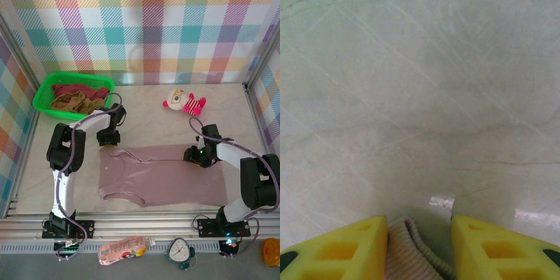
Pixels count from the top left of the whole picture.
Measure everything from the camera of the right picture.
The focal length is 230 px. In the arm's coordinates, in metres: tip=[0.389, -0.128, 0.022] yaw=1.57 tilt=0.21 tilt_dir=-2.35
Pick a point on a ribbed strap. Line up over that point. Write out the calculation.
Ribbed strap: pixel (409, 251)
Where the gripper would land: (419, 227)
Error right in the picture ≈ -0.002 m
Error up in the picture ≈ -0.005 m
Picture right, in the arm's axes = (cos(yaw), sin(yaw)) = (cos(1.57), sin(1.57)) = (0.001, 1.000)
Picture up, in the arm's axes = (-sin(yaw), cos(yaw)) = (-1.000, 0.001)
Move = error right · picture right + error up · picture up = -0.002 · (0.001, 1.000) + (-0.005) · (-1.000, 0.001) = (0.005, -0.002) m
Goal = tip + move = (0.389, -0.128) + (0.005, -0.002) = (0.394, -0.130) m
Distance to move = √(0.005² + (-0.002)²) = 0.005 m
Lined up before moving (within 0.02 m)? 0.005 < 0.02, so yes
